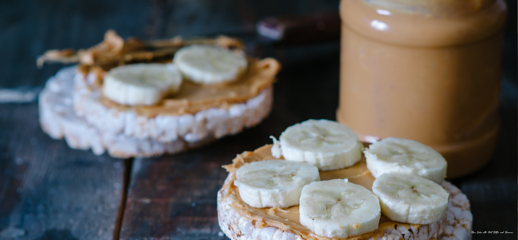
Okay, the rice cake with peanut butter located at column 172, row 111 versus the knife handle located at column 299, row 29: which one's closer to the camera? the rice cake with peanut butter
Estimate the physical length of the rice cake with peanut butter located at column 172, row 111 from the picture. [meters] It measures roughly 0.10 metres.
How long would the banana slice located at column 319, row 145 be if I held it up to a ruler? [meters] I'd guess 0.03 metres.
